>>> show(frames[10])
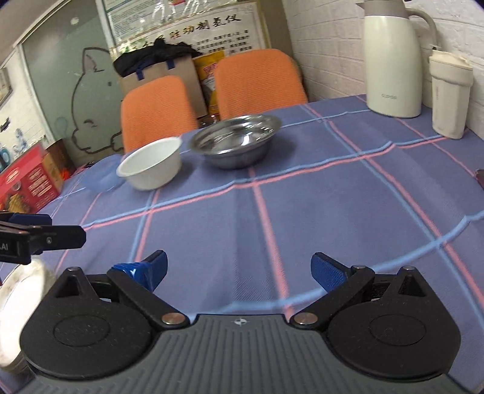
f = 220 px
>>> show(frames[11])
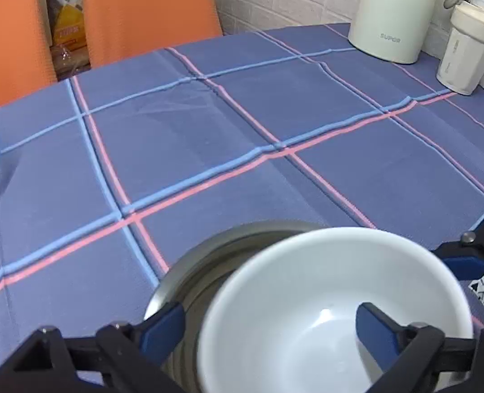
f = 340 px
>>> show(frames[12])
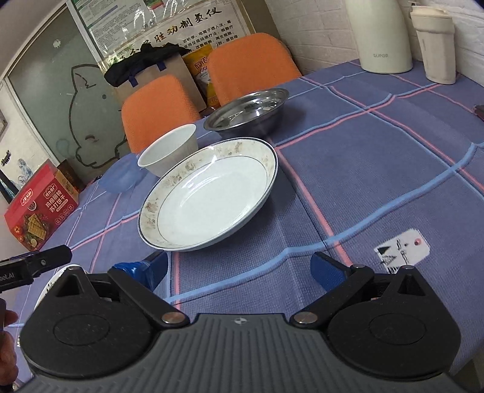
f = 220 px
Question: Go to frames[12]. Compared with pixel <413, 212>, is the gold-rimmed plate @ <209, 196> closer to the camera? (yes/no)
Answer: no

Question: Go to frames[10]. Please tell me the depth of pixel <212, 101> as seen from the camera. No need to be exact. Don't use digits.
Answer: one hundred eighteen centimetres

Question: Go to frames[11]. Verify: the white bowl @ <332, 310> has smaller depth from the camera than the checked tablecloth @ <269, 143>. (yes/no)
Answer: yes

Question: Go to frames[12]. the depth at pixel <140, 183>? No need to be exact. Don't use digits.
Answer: forty centimetres

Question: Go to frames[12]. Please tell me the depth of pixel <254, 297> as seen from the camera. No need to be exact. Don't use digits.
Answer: sixteen centimetres

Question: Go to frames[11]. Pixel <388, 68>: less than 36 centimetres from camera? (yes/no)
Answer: no

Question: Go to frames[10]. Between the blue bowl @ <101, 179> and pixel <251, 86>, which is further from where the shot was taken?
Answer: pixel <251, 86>

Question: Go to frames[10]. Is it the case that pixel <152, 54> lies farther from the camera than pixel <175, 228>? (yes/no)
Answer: yes

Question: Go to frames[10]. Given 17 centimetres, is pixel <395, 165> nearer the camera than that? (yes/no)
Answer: no

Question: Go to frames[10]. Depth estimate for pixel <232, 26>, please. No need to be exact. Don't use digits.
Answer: one hundred five centimetres

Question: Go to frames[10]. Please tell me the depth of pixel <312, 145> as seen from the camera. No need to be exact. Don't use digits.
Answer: thirty-three centimetres

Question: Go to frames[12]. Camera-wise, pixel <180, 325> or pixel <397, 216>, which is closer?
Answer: pixel <180, 325>

